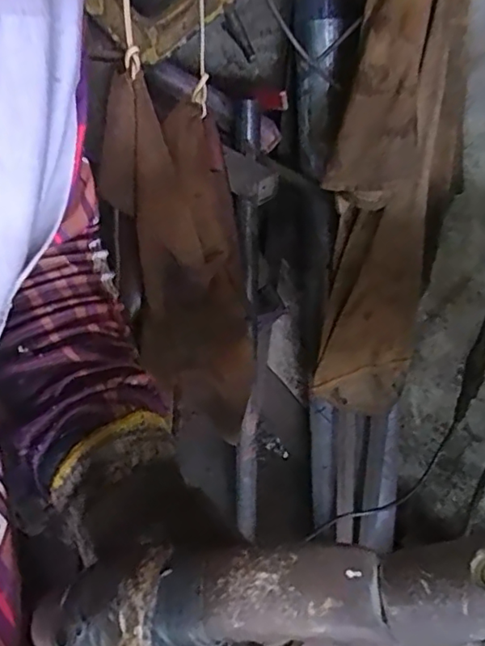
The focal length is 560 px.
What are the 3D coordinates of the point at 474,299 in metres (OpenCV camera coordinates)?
(0.360, -0.036, 0.852)

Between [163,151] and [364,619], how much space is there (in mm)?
489

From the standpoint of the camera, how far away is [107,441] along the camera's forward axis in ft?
0.957

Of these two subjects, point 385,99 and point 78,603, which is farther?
point 385,99

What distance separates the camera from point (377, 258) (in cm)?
74.7

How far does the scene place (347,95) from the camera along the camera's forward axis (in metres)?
0.615

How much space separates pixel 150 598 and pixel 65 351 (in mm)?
174

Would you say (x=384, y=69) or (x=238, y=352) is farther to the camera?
(x=238, y=352)

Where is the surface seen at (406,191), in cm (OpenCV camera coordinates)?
(19.3, -15.5, 64.7)

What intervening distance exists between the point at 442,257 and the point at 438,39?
0.390m

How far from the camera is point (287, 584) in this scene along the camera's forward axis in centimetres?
15.7

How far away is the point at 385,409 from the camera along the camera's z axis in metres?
0.917

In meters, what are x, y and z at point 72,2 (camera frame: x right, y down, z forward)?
(-0.064, -0.121, 0.210)

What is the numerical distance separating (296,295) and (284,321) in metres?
0.103

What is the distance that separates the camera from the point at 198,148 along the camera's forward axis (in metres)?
0.604

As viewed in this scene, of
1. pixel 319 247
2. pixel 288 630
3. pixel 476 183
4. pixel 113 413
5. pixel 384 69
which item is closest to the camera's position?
pixel 288 630

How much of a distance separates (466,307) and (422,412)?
262 millimetres

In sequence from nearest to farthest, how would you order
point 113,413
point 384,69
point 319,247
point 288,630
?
point 288,630
point 113,413
point 384,69
point 319,247

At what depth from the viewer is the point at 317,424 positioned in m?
1.026

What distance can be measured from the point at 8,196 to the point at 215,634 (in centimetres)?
15.3

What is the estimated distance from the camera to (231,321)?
80.5 centimetres

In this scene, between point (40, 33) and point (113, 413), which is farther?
point (113, 413)

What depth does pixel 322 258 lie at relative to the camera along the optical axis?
86.7 centimetres
